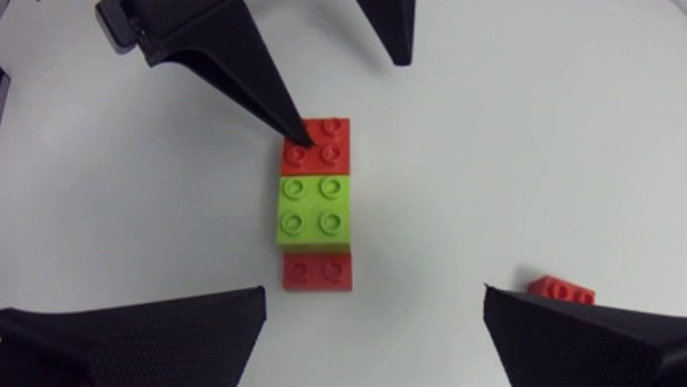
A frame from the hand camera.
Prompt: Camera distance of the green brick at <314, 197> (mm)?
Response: 152 mm.

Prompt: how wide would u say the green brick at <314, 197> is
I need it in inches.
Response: 1.2 in.

